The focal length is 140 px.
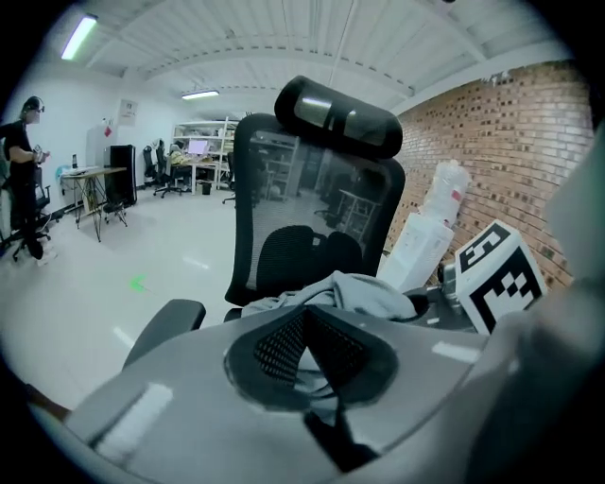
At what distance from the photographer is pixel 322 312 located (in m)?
0.089

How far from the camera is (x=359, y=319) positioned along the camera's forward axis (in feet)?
0.250

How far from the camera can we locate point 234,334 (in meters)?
0.058

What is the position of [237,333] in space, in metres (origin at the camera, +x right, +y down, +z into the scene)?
(-0.034, 0.049, 0.059)

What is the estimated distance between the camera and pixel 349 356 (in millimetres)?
64

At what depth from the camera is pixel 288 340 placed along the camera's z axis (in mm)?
78

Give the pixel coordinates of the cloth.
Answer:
(364, 292)

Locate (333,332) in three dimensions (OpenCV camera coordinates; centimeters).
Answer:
(1.6, 5.9, 7.5)

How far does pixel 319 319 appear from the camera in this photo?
86 millimetres

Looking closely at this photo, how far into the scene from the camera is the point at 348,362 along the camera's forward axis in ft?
0.210

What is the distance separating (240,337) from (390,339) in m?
0.071

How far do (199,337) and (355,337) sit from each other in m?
0.079

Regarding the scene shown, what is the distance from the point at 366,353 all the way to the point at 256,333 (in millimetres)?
55

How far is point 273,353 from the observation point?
6.6cm

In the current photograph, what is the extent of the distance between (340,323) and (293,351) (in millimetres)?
41
